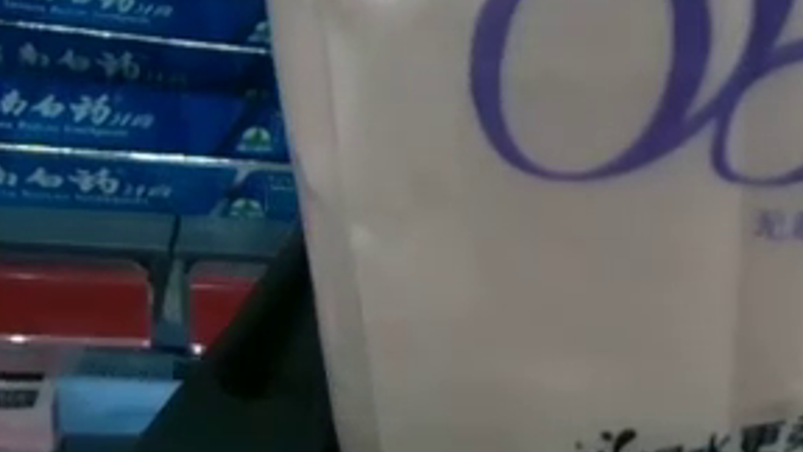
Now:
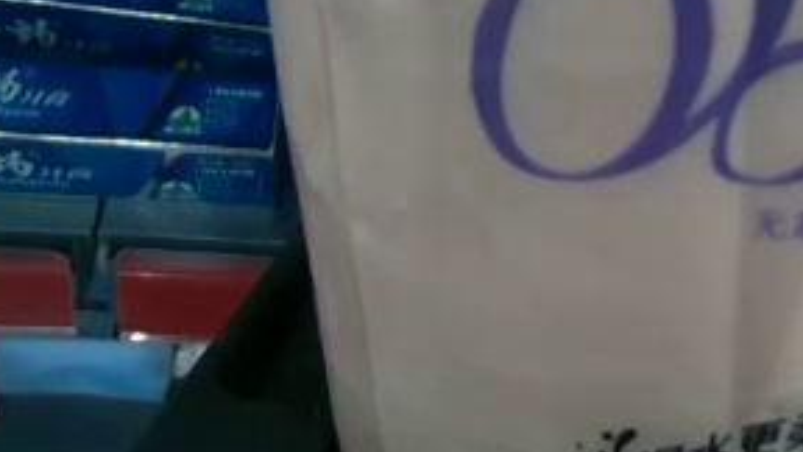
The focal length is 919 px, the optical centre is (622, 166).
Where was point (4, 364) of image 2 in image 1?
[68, 405]
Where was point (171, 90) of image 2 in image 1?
[243, 113]
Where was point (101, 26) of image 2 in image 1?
[180, 58]
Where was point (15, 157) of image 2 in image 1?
[103, 175]
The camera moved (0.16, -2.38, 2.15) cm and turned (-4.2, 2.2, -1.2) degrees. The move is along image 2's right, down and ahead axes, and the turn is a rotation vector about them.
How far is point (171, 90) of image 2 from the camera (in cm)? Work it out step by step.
Same point in image 1: (243, 113)
Lens distortion: small
With the camera's turn undone = (243, 113) rotated by (4.2, -2.2, 1.2) degrees = (200, 35)
Shift in y = 35 - 90 = -55 px
Pixels from centre = 35 - 166 = -131 px
Depth = (focal length * move down - pixels from centre * move ahead) / shift = (919 * (-2.38) - (-131) * 2.15) / (-55) = (-2187.22 - (-281.65)) / (-55) = -1905.57 / (-55) = 34.6 cm
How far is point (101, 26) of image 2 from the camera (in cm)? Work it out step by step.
Same point in image 1: (180, 58)
Lens distortion: small
With the camera's turn undone = (180, 58) rotated by (4.2, -2.2, 1.2) degrees = (133, -24)
Shift in y = -24 - 26 = -50 px
Pixels from centre = -24 - 166 = -190 px
Depth = (focal length * move down - pixels from centre * move ahead) / shift = (919 * (-2.38) - (-190) * 2.15) / (-50) = (-2187.22 - (-408.5)) / (-50) = -1778.72 / (-50) = 35.6 cm
